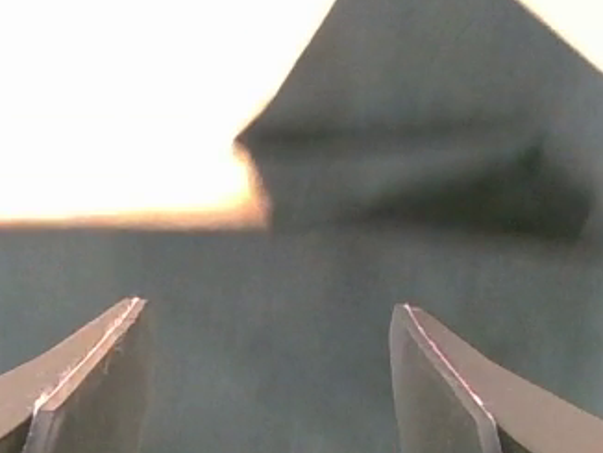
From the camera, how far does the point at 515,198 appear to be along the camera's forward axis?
0.626ft

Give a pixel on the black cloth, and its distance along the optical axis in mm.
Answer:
[426, 146], 186 mm

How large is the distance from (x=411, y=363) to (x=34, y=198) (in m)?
0.125

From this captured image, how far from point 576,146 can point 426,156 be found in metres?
0.038

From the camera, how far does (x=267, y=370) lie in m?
0.209

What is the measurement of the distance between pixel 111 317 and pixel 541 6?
0.130 meters

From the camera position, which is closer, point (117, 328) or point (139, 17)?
point (117, 328)

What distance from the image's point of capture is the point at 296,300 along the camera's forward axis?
203mm

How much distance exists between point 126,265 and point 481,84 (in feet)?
0.358

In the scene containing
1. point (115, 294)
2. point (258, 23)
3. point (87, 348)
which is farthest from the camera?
point (115, 294)

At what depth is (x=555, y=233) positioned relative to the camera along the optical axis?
19.3 centimetres

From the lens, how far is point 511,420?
8.7cm

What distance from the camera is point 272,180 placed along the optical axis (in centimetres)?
19.4

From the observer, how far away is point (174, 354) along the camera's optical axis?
0.210 m

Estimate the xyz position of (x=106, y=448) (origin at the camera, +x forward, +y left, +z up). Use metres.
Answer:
(0.112, 0.031, -0.035)

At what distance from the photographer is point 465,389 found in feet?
0.322

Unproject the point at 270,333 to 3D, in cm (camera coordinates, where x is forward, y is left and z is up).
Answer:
(20.7, 0.9, -3.1)

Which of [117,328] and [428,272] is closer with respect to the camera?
[117,328]
